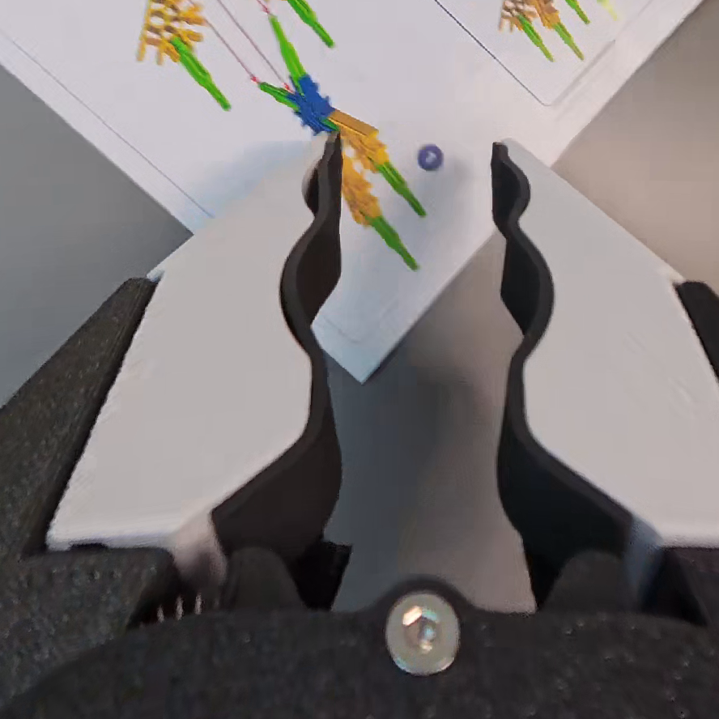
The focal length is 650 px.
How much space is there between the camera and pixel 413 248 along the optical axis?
0.166m

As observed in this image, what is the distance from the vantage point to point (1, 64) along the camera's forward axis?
153mm

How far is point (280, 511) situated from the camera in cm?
7.6

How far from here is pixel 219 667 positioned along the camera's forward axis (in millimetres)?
57

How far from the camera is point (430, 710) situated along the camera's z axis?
55mm

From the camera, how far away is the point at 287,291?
9.4cm

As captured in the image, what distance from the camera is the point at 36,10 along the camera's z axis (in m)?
0.151

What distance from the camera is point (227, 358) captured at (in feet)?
0.282

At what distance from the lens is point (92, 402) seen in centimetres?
8.2

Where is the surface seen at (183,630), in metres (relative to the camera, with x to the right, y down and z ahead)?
(-0.013, 0.020, 0.059)
